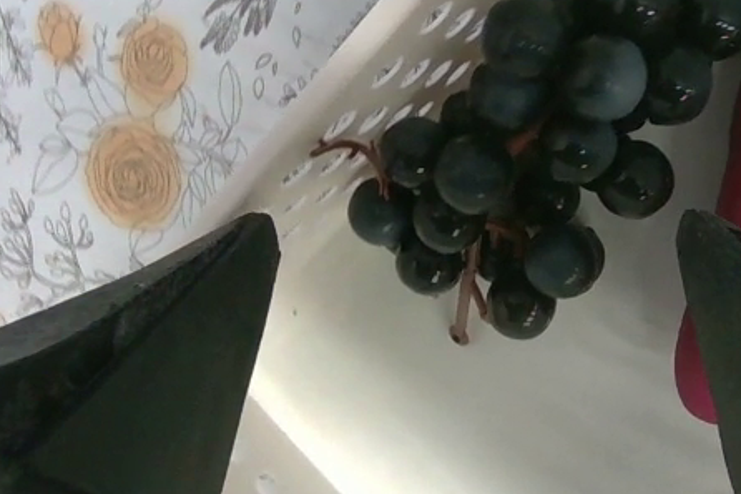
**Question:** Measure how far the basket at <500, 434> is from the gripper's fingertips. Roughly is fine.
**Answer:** 10 centimeters

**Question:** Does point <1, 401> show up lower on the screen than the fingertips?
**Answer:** yes

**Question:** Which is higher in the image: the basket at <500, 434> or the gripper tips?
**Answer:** the gripper tips

